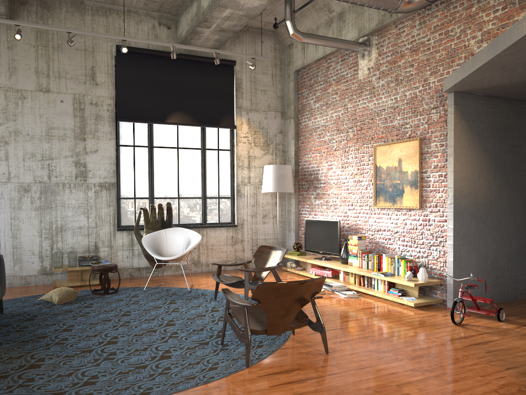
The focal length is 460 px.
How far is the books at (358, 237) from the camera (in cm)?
791.9
